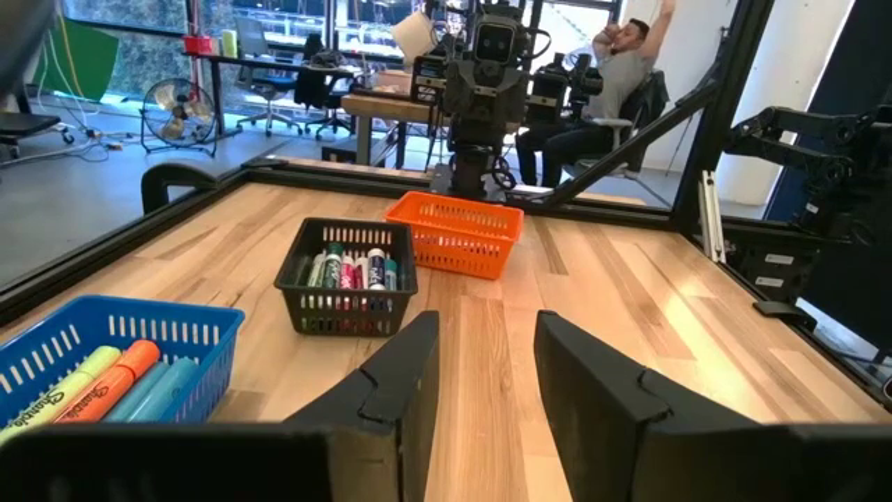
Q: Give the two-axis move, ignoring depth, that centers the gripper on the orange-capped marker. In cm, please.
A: 20.7 left, 10.5 down
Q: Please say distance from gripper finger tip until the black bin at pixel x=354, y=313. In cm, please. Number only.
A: 28.0
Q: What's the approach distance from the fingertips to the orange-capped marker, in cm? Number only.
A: 10.7
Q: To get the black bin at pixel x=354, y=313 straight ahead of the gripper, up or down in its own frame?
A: down
